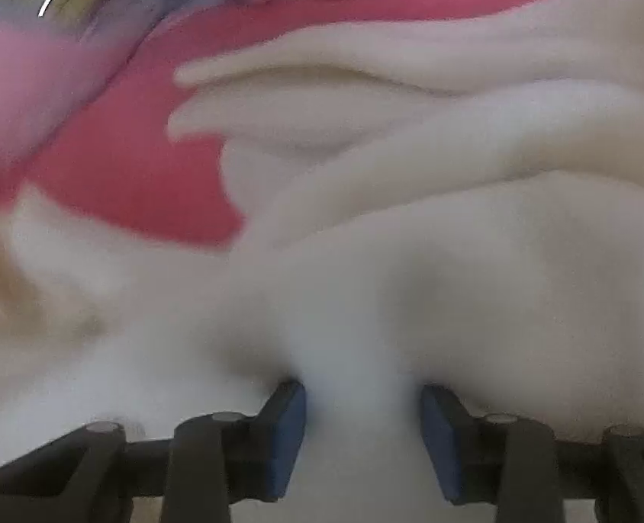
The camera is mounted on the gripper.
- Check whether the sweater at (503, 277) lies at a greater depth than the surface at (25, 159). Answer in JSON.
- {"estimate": false}
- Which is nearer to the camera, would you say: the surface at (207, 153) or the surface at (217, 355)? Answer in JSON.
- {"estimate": "surface at (217, 355)"}
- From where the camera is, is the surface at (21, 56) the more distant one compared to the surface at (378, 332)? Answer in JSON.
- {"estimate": true}
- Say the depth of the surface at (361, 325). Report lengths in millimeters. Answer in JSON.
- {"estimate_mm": 130}
